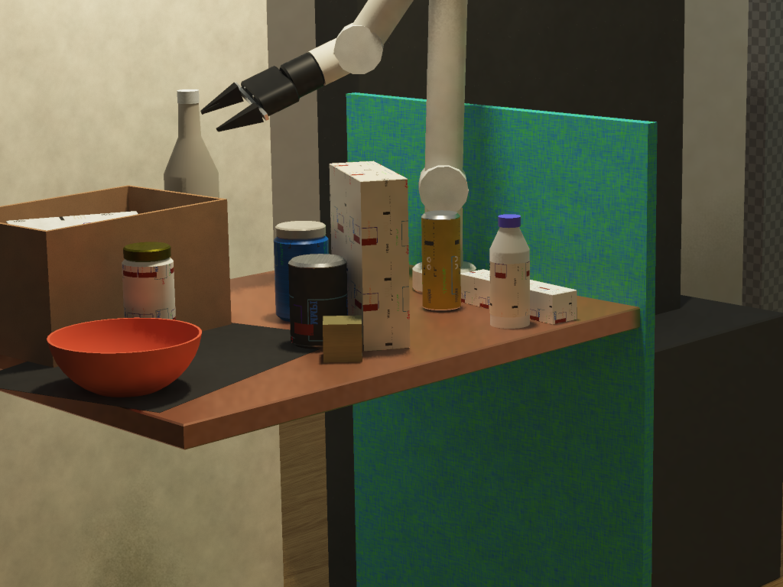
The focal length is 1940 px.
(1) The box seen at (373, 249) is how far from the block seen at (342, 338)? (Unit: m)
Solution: 0.12 m
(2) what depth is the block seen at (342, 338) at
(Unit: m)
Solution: 2.38 m
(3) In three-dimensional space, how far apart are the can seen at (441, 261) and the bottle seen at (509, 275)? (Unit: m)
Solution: 0.13 m
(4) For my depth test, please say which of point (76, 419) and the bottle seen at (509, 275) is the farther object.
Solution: Point (76, 419)
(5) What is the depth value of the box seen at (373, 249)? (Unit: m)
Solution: 2.41 m
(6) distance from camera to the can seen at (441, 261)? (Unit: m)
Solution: 2.63 m
